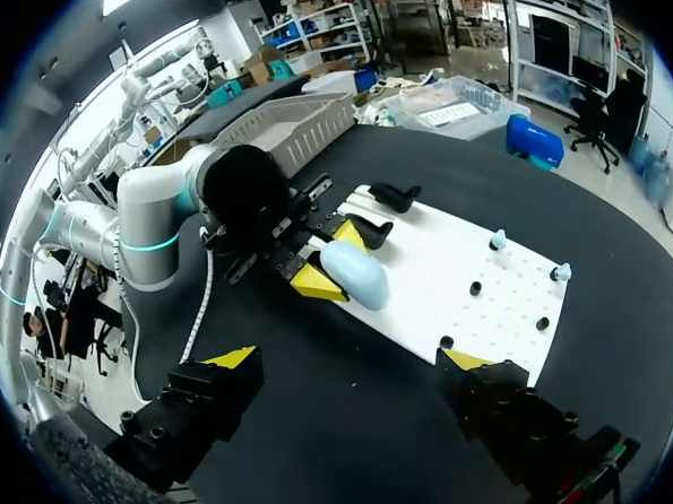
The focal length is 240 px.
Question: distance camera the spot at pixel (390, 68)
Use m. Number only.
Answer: 2.627

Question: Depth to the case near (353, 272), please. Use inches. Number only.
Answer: 5.6

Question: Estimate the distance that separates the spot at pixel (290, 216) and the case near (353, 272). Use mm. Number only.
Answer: 100

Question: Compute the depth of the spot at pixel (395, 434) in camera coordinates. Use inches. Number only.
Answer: 6.2

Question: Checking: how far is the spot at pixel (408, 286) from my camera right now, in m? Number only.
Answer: 0.226

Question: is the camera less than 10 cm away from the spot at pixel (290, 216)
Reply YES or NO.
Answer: NO.

